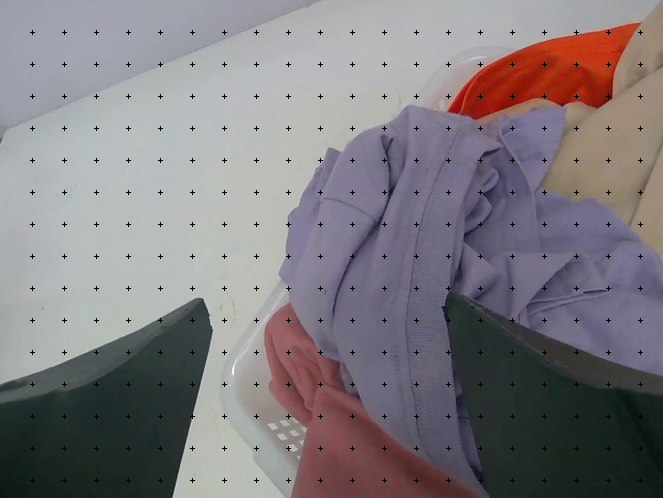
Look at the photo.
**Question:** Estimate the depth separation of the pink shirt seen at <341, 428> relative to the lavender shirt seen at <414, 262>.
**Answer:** 3.7 cm

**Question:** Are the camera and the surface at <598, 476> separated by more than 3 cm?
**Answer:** yes

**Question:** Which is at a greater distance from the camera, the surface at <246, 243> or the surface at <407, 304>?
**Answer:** the surface at <246, 243>

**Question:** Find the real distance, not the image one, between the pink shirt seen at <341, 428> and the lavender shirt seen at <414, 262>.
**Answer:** 10.7 cm

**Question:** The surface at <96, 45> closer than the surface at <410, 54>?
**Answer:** no

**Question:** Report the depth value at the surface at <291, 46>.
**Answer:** 65.2 cm

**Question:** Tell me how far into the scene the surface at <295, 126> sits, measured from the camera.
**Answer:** 56.2 cm

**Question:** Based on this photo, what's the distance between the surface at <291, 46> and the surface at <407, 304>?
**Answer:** 59.2 cm

